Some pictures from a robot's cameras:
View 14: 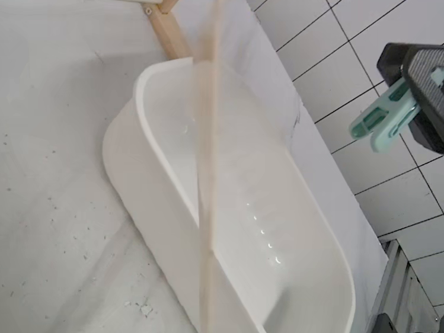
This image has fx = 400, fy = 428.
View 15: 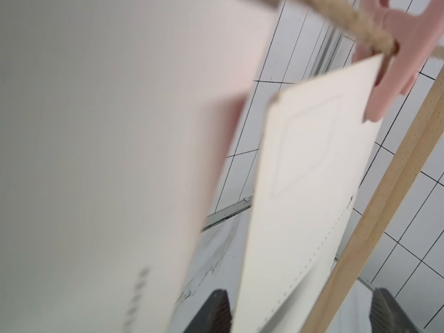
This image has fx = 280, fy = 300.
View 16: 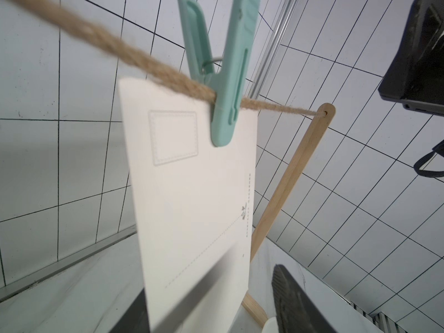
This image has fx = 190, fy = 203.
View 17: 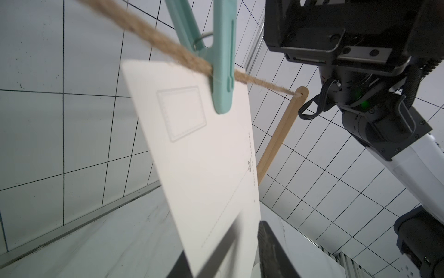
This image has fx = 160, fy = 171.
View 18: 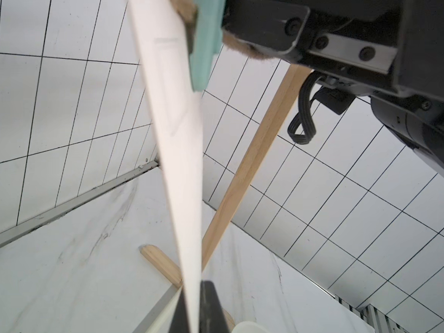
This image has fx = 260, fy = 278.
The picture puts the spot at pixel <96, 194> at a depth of 0.561 m.
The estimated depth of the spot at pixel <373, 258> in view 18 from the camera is 0.707 m.
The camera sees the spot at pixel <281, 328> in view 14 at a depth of 0.357 m.
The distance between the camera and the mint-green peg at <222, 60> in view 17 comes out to 0.066 m.
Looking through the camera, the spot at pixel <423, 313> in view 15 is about 0.545 m away.
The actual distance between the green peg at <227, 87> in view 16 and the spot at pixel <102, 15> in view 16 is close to 0.307 m.
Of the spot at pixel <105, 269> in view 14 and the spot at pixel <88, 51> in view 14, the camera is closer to the spot at pixel <105, 269> in view 14.
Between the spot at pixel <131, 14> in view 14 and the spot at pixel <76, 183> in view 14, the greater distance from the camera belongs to the spot at pixel <131, 14> in view 14.
